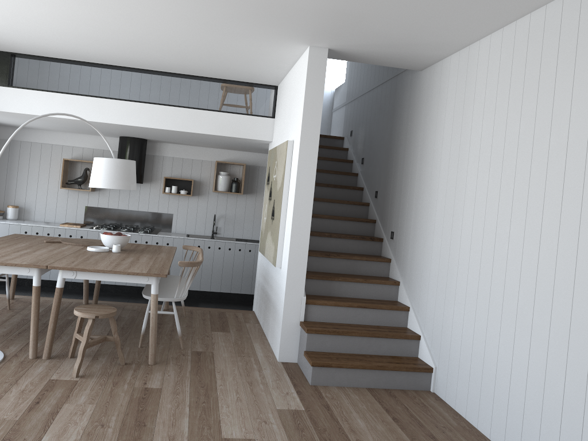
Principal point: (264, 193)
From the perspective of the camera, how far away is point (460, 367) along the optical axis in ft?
12.5

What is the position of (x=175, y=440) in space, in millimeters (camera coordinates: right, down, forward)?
(-510, 1434, 2941)

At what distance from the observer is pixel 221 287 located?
7.56 meters

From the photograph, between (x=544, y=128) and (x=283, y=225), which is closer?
(x=544, y=128)

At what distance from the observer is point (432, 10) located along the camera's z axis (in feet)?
11.4

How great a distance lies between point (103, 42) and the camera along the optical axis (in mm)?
5113

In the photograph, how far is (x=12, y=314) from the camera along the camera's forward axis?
523 cm

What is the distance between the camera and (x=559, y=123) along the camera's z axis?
3.01 meters

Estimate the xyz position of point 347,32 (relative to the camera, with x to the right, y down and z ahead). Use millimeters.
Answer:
(663, -1303, 4111)

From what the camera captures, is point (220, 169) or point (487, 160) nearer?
point (487, 160)

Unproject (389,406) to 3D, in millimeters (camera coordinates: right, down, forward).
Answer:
(927, 1579, 3762)

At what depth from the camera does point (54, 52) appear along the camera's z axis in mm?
5708

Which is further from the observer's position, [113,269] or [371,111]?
[371,111]

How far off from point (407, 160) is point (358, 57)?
116cm

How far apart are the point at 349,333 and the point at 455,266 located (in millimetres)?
1054

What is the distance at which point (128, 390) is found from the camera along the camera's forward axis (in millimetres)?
3588

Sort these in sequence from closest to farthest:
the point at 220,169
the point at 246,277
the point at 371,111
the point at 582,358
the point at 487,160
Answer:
1. the point at 582,358
2. the point at 487,160
3. the point at 371,111
4. the point at 246,277
5. the point at 220,169

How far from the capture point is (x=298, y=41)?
14.7ft

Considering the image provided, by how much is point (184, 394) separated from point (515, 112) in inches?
119

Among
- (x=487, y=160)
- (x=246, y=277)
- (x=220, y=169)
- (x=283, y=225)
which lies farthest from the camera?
(x=220, y=169)

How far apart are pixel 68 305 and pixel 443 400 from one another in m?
4.10

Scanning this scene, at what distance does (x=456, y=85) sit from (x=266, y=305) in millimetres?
2941

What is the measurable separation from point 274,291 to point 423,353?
1523 millimetres
